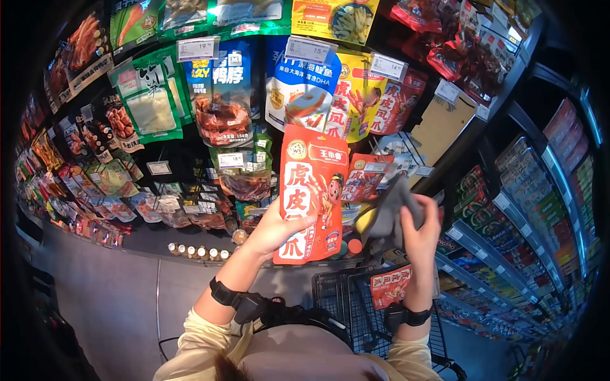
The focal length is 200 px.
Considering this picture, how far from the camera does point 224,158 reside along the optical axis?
45.3cm

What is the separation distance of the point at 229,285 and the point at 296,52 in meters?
0.402

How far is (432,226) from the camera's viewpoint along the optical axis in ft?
0.924

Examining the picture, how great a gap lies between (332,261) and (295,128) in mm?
1222

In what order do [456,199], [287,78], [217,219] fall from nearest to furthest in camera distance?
[287,78], [456,199], [217,219]

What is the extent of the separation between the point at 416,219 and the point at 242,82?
435 millimetres

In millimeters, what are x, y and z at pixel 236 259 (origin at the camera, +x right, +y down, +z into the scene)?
(-121, 110, 288)

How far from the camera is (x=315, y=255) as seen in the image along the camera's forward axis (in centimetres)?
36.6

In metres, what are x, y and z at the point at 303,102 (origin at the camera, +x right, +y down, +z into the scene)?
(-0.017, -0.198, 0.398)

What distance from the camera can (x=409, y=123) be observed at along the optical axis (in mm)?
868

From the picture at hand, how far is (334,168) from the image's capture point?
0.368 metres

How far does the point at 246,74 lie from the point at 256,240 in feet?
1.061

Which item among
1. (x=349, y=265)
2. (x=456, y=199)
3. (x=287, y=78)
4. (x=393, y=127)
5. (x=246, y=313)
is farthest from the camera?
(x=349, y=265)

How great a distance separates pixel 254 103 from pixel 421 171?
57.1 centimetres

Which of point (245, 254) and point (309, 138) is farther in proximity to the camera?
point (309, 138)

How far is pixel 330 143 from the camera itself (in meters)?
0.371

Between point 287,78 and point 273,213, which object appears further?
point 287,78

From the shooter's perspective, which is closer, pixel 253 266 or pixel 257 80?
pixel 253 266

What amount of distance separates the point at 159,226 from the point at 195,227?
0.334 metres

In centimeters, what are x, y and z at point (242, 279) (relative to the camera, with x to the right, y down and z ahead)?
(-11.6, 14.7, 29.2)

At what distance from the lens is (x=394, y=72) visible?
288 mm

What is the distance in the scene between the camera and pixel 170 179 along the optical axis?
96.1 cm

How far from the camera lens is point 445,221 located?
0.644 meters
